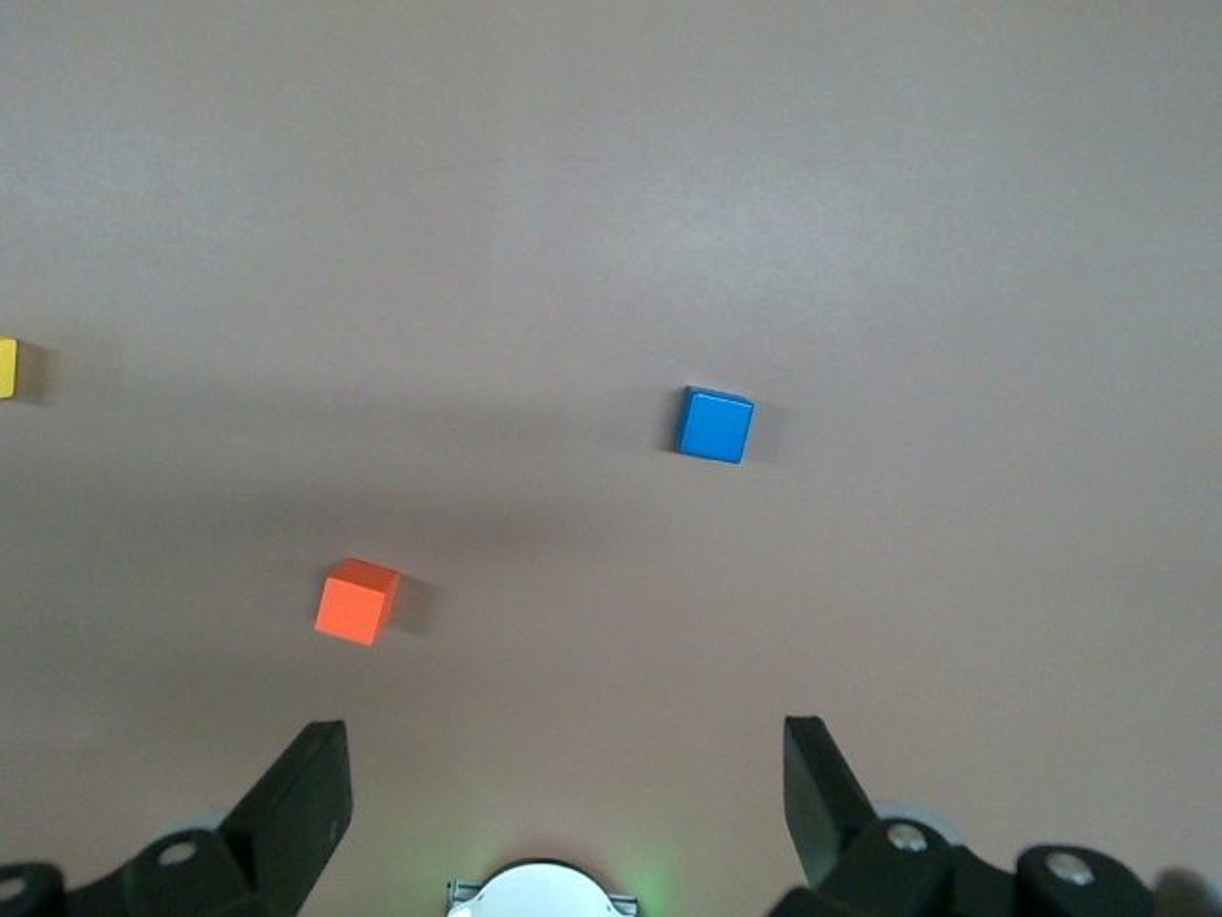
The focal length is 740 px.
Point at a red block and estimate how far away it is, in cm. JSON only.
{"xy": [358, 593], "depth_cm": 60.7}
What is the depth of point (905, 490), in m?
0.64
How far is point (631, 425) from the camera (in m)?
0.63
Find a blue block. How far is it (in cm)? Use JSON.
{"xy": [715, 425], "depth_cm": 58.3}
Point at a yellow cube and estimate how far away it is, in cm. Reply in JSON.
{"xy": [6, 342], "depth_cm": 60.1}
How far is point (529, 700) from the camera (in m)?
0.68
